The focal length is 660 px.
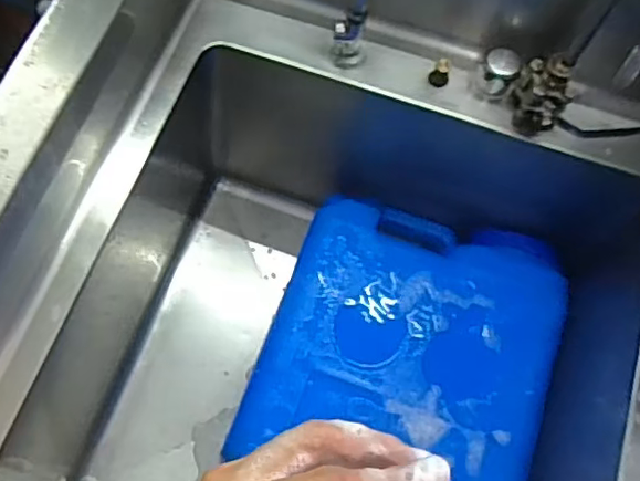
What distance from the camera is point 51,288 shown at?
588mm

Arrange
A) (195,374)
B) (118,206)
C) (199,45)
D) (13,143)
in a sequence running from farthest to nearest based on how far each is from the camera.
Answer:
(195,374) > (199,45) > (118,206) > (13,143)

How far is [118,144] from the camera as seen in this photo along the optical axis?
2.141 ft

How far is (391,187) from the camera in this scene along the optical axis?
930 millimetres

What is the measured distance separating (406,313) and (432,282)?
0.173ft

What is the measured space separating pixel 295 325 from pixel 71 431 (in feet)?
1.04

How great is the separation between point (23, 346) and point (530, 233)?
0.61m

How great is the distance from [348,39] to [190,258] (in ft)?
1.26

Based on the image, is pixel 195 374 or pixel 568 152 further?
pixel 195 374

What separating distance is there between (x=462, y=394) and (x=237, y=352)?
1.017 ft

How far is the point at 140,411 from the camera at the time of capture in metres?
0.84

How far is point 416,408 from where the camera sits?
0.72 metres

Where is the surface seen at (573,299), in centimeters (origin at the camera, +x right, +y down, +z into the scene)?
(29.8, 7.2, 83.3)

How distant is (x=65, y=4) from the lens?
21.08 inches

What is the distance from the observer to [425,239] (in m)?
0.86

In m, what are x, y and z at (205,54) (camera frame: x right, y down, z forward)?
(-0.129, -0.204, 0.727)

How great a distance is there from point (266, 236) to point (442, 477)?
2.408 ft

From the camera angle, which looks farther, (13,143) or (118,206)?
(118,206)

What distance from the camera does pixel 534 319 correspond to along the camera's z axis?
794 mm

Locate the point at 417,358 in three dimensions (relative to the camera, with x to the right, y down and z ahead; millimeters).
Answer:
(105, 133, 746)

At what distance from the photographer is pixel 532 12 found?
736 millimetres

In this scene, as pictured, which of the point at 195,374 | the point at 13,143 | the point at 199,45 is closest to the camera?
the point at 13,143
